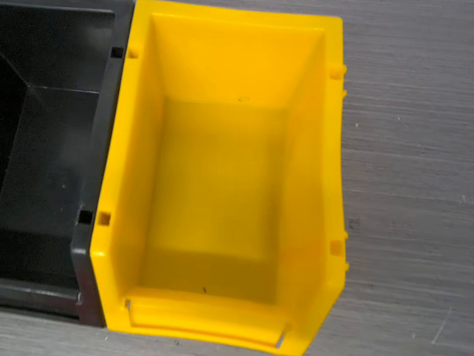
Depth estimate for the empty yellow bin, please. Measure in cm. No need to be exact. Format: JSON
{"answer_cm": 14}
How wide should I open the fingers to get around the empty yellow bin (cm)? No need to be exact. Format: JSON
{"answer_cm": 12}
